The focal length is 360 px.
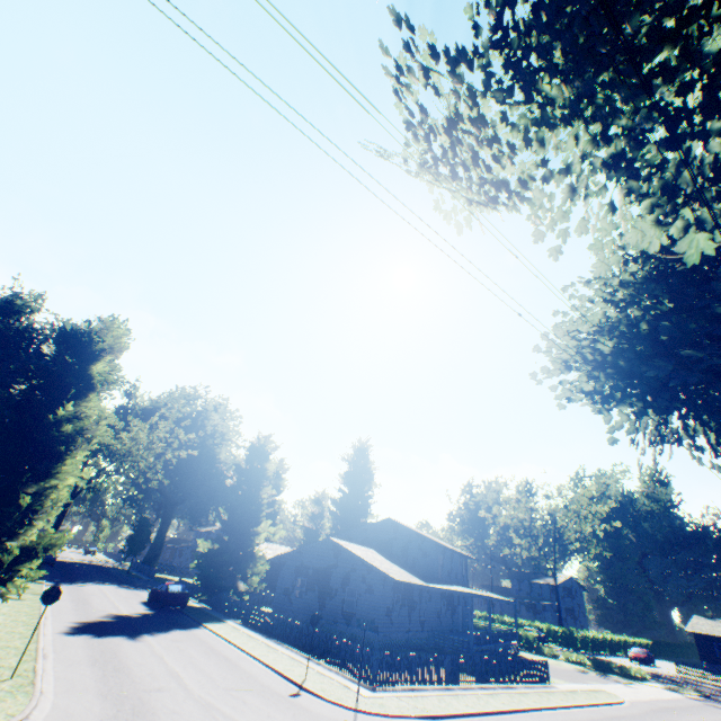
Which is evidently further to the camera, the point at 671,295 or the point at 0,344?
the point at 0,344

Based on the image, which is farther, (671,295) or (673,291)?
(671,295)

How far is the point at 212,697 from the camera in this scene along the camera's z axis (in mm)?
11922

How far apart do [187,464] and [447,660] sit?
50635 millimetres

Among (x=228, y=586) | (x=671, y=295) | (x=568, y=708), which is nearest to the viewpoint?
(x=671, y=295)

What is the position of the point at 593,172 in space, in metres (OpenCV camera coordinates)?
(4.33, -3.49, 6.71)

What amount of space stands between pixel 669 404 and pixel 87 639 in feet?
78.3

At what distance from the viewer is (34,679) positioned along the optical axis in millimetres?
10773

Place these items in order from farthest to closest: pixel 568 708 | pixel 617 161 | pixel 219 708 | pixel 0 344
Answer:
1. pixel 0 344
2. pixel 568 708
3. pixel 219 708
4. pixel 617 161

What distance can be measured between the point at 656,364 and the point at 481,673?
21871 millimetres

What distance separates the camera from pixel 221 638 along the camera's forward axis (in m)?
21.0

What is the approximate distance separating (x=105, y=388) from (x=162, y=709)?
61.0 feet

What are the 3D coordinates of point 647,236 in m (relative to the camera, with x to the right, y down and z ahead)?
(5.82, -2.53, 7.32)

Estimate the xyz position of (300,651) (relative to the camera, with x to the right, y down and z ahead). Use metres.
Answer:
(-3.39, 16.36, 20.25)

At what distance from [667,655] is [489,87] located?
310 ft

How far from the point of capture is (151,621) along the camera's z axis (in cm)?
2234

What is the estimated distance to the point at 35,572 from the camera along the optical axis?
17.8m

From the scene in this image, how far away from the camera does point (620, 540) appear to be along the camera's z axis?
79.8 m

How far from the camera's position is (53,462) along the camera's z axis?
19.4m

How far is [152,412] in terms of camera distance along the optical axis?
207 ft

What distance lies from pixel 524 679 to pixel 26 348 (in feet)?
181

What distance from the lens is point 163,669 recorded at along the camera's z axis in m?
13.9
